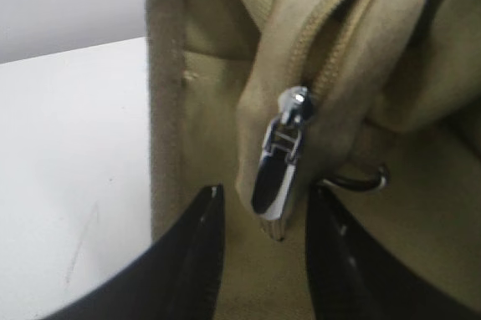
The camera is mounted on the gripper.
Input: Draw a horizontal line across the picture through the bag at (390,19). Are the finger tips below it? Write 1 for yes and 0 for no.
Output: 1.
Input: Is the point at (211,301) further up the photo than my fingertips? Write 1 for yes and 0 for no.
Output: 0.
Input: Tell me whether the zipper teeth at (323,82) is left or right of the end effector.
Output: From what I can see, right.
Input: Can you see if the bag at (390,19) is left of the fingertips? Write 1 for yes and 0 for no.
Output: 0
